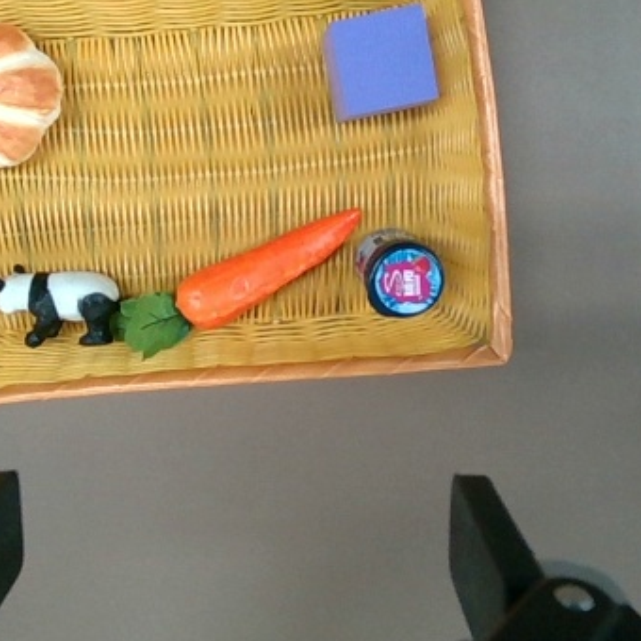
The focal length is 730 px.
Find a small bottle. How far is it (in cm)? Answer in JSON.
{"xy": [398, 270], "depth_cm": 44.8}
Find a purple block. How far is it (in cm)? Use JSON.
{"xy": [378, 53], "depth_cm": 45.8}
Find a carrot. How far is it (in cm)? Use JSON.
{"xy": [213, 295], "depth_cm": 49.9}
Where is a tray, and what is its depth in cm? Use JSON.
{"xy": [197, 144], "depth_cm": 52.6}
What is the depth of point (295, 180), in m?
0.53
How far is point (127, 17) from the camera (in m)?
0.50
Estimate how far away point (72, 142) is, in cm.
52.3
